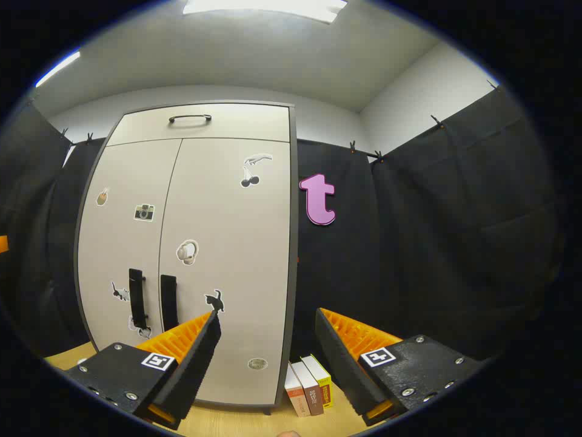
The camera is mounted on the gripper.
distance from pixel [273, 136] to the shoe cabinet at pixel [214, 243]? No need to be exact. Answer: Somewhere around 31 cm.
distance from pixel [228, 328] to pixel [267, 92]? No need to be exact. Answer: Somewhere around 227 cm.
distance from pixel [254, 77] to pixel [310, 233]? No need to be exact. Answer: Somewhere around 183 cm.
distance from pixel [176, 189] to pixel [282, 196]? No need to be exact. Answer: Somewhere around 22 cm.
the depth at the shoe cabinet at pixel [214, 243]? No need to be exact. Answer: I'd estimate 34 cm.
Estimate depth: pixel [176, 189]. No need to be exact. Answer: It's roughly 35 cm from the lens.
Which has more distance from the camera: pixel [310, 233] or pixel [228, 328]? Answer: That would be pixel [310, 233].
